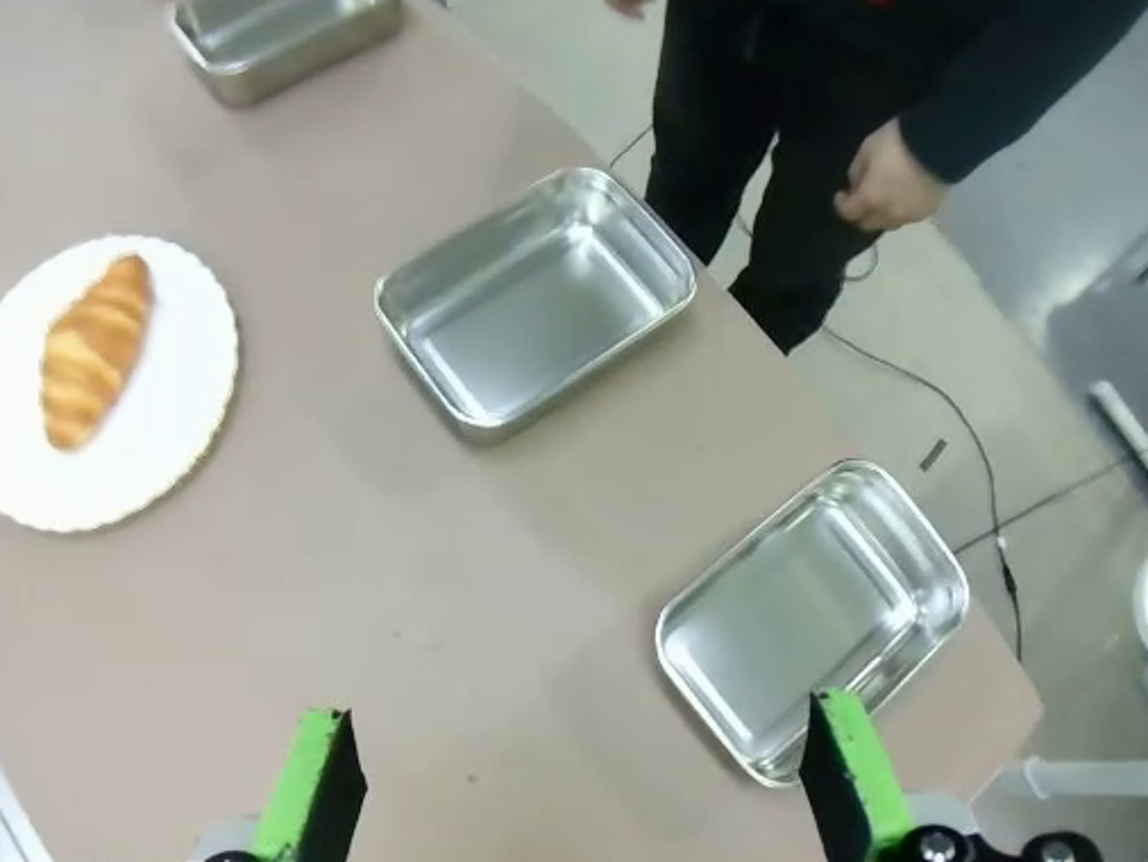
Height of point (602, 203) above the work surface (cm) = 3.8
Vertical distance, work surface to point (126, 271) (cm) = 3.0
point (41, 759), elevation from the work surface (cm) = 0.0
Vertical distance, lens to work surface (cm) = 49.3
